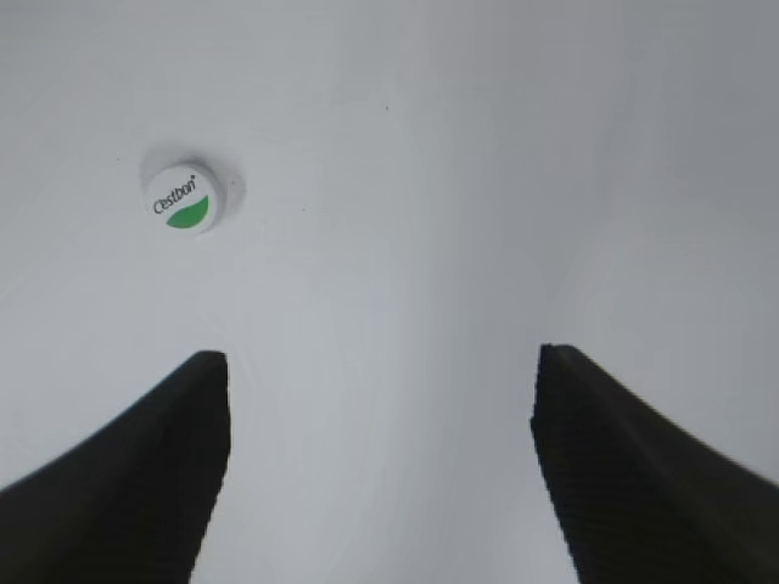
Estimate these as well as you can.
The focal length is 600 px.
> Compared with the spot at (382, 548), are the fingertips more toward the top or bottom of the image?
top
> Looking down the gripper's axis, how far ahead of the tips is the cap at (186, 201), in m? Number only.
0.134
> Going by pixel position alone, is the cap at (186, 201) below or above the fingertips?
above
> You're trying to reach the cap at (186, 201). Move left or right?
left
